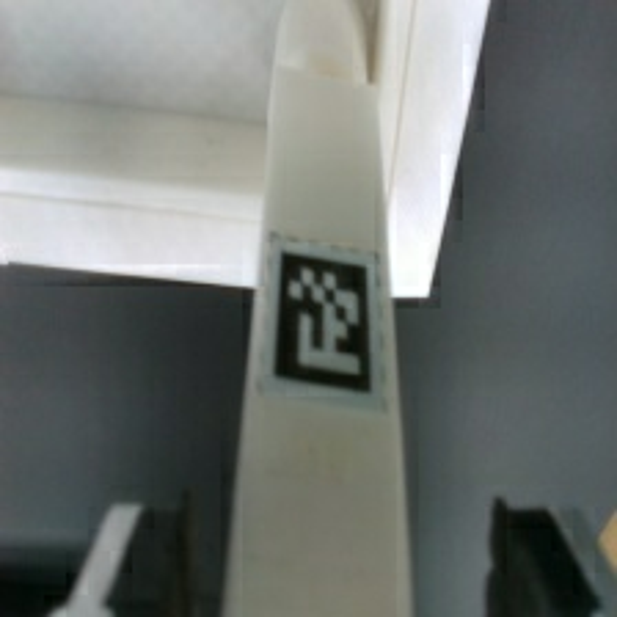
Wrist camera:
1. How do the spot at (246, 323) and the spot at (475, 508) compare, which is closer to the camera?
The spot at (246, 323) is nearer the lens.
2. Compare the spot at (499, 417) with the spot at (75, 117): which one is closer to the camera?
Pretty sure it's the spot at (75, 117).
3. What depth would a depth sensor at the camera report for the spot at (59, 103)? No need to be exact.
The spot at (59, 103) sits about 173 millimetres away.
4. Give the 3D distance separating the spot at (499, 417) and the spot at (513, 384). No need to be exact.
It comes to 19 millimetres.
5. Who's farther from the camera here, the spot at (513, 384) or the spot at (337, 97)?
I'd go with the spot at (513, 384).
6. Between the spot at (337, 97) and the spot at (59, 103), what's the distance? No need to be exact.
My estimate is 119 millimetres.
